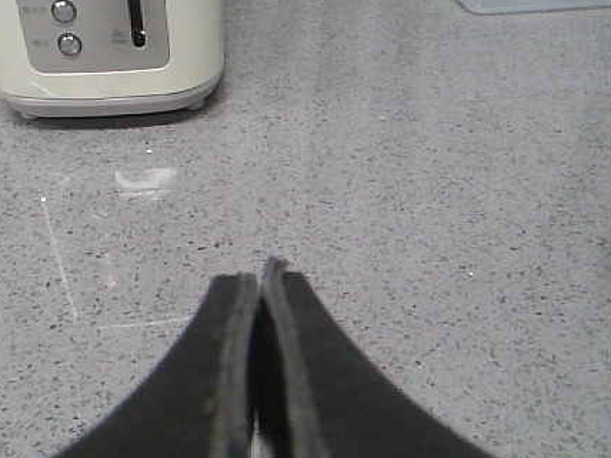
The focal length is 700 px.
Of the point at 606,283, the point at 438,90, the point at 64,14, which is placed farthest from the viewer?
the point at 438,90

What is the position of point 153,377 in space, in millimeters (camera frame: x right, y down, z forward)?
(-18, 18, 85)

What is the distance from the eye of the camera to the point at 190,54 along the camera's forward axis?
41.8cm

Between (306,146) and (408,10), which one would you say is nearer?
(306,146)

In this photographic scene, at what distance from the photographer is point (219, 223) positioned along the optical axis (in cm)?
37.2

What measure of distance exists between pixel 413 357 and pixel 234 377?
0.23 metres

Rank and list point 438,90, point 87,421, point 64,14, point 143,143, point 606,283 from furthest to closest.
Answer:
point 438,90, point 143,143, point 64,14, point 606,283, point 87,421

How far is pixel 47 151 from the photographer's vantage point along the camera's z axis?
1.376 ft

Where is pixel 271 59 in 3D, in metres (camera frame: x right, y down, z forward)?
(-0.025, -0.130, 0.525)

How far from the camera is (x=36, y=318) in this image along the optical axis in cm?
31.7

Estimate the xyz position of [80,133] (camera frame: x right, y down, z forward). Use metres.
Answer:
(-0.144, -0.061, 0.437)

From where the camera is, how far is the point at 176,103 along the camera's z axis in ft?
1.42

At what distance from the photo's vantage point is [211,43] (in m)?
0.43

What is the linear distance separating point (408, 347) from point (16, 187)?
0.23m

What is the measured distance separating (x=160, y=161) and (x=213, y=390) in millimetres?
346

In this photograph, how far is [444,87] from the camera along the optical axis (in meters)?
0.49

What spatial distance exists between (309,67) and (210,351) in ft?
1.45

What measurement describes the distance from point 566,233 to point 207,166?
199 mm

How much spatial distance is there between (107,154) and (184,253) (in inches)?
4.12

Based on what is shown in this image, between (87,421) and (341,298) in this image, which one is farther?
(341,298)

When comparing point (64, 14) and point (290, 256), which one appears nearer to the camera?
point (290, 256)

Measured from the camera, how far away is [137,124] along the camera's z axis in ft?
1.46

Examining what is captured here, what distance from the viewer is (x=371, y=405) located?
3.16 inches
